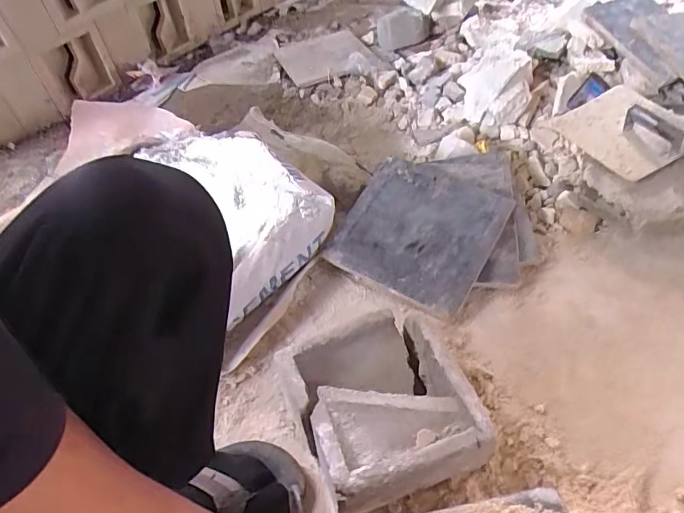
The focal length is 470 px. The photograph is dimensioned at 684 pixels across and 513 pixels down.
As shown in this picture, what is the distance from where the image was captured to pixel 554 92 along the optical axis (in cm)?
102.1

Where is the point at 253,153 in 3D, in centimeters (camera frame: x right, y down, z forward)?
(-16.8, -19.6, 89.6)

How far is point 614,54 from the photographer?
3.395ft

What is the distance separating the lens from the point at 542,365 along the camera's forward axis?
26.83 inches

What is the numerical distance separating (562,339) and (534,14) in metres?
1.142

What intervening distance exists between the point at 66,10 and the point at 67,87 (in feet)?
0.582

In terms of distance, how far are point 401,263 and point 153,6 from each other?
1004 millimetres

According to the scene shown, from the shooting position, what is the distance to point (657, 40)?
3.284 ft

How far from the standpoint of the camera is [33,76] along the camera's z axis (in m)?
1.119

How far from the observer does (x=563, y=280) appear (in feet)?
2.546

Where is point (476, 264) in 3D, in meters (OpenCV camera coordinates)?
(0.214, 0.012, 0.752)

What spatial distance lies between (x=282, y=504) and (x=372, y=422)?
0.465 feet

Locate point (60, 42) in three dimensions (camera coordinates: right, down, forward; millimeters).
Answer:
(-680, -519, 1142)

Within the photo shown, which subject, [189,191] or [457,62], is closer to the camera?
[189,191]

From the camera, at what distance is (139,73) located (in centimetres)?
123.5

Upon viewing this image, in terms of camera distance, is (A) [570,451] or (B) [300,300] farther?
(B) [300,300]

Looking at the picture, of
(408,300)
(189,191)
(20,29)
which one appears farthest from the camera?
(20,29)

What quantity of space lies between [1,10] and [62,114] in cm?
23.6

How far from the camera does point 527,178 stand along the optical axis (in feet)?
2.981

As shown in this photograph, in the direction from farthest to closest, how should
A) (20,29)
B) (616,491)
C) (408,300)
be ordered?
(20,29) > (408,300) > (616,491)

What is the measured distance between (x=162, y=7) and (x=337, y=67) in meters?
0.493

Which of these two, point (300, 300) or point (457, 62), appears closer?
point (300, 300)

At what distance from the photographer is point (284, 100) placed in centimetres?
122.4
